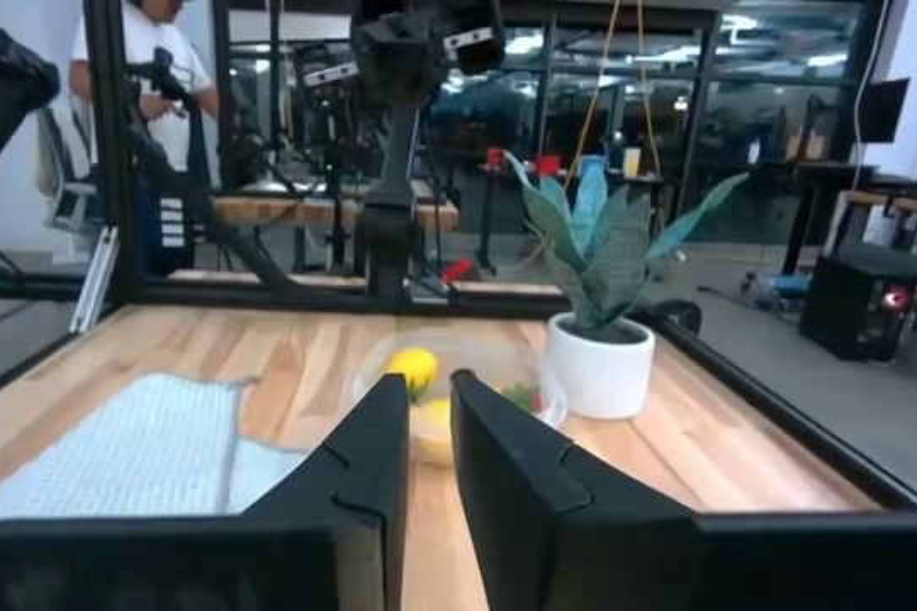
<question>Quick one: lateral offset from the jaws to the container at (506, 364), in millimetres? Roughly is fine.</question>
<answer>Relative to the jaws, the side-to-side position of the container at (506, 364) is 100 mm right.</answer>
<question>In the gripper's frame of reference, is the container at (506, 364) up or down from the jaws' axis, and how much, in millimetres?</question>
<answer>The TCP, moving up or down in the gripper frame to center on the container at (506, 364), needs to go 183 mm down.</answer>
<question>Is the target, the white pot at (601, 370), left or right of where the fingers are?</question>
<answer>For alignment with the white pot, the direction of travel is right.</answer>
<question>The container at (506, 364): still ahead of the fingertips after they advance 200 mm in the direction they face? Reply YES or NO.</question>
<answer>YES</answer>
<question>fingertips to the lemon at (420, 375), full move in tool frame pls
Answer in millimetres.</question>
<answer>In the end effector's own frame, reaching the lemon at (420, 375) takes a move of 15 mm right, 176 mm down and 340 mm forward.</answer>
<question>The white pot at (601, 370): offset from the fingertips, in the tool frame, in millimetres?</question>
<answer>The hand-frame displacement from the fingertips to the white pot at (601, 370) is 177 mm right, 172 mm down and 342 mm forward.</answer>
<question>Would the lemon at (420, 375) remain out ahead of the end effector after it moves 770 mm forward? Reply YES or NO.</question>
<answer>NO</answer>
